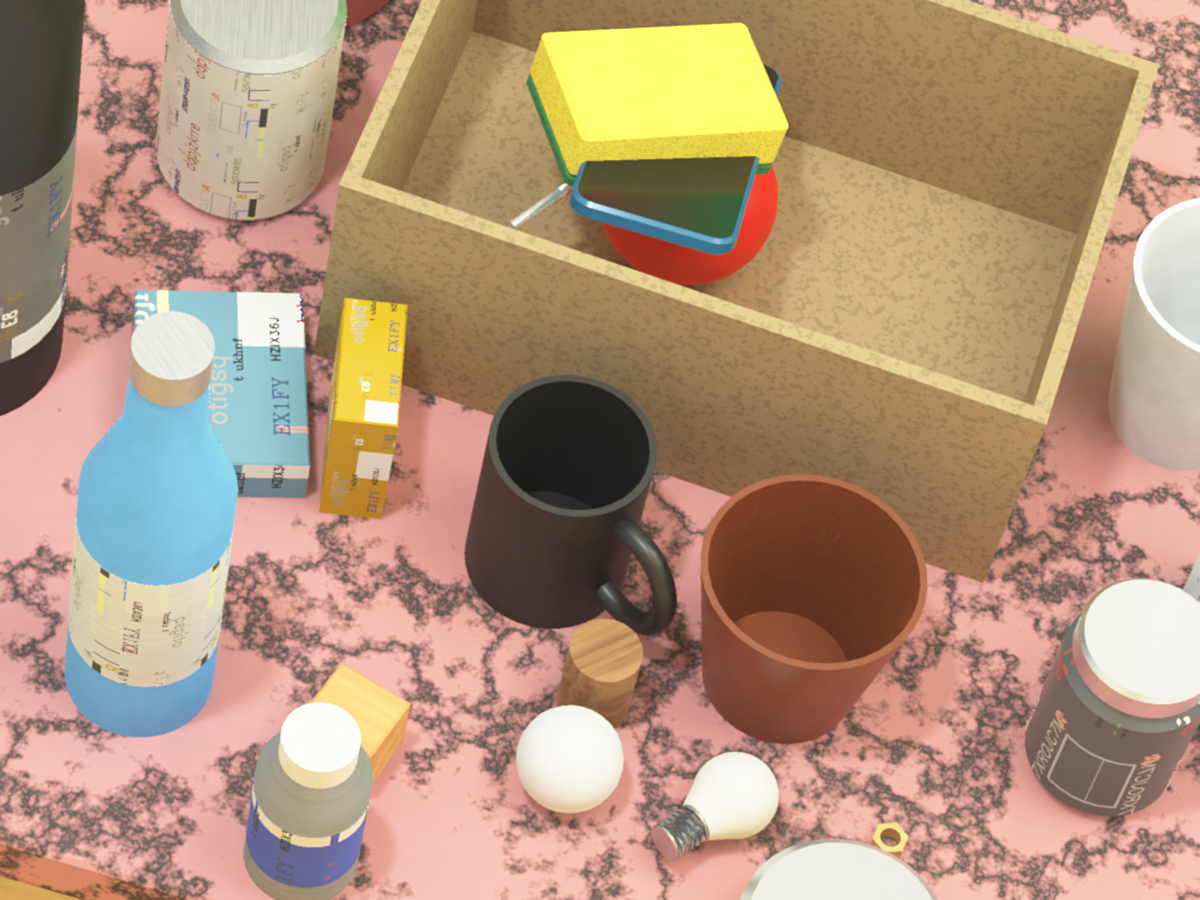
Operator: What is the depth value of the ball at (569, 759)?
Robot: 1.74 m
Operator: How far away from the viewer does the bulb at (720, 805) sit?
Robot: 1.75 m
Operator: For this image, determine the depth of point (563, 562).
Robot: 1.77 m
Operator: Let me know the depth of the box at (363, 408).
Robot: 1.78 m
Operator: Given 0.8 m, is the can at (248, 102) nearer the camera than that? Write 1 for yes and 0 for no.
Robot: 0
